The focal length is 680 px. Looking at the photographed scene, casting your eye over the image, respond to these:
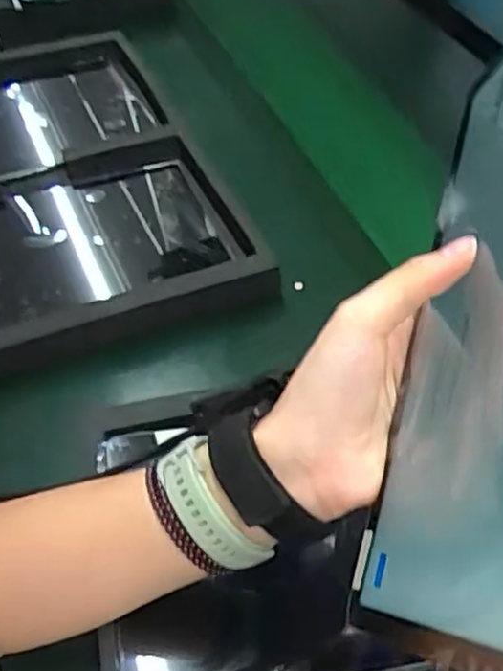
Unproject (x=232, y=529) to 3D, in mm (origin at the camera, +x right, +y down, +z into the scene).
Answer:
(-8, 82, 280)

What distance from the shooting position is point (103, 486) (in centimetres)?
32.1

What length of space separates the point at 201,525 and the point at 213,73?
64.9cm

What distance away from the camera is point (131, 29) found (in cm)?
83.8

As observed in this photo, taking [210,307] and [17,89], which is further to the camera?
[17,89]

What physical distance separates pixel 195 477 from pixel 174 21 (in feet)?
2.285

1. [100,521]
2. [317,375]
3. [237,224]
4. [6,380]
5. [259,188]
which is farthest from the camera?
[259,188]

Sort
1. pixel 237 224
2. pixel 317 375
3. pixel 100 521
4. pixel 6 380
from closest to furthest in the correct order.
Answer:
pixel 317 375
pixel 100 521
pixel 6 380
pixel 237 224

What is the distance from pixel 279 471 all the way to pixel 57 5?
764 mm

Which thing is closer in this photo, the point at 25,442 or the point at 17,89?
the point at 25,442

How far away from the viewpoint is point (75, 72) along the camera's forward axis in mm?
782

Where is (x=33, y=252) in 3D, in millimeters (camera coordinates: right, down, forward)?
(-176, -65, 581)

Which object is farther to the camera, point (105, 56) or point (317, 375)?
point (105, 56)

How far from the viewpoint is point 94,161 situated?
652 mm

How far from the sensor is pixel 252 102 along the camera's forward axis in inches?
30.87

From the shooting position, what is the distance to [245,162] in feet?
2.483

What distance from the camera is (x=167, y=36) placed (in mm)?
834

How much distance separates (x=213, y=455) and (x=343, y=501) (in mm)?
58

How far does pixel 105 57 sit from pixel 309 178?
9.98 inches

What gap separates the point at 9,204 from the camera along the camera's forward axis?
627 mm

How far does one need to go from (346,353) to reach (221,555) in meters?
0.101

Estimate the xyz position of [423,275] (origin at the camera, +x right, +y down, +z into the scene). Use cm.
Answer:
(6.6, -2.2, 26.4)

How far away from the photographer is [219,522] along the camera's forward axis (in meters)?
0.279
